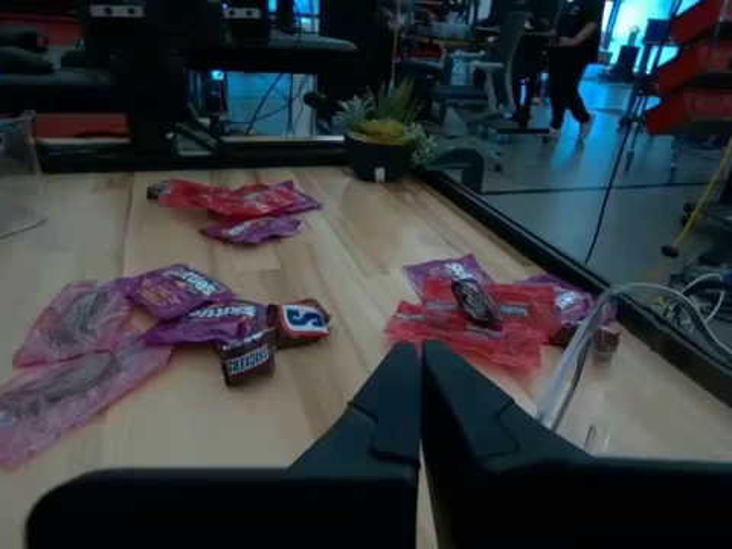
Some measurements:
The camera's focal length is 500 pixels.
Need to know if the surface at 444,273 is further from the camera than the surface at 55,354. Reply YES or NO.
YES.
Determine whether the surface at 256,154 or the surface at 378,415 is closer to the camera.
The surface at 378,415.
For this image, determine the depth of the surface at 69,73.
929 millimeters.
depth of the surface at 619,333
399 millimeters.
Guess how far the surface at 29,497 is from the lens.
228 millimeters.
Roughly how far is the surface at 69,73 from the surface at 29,497 in the actual scene?
945 millimeters.
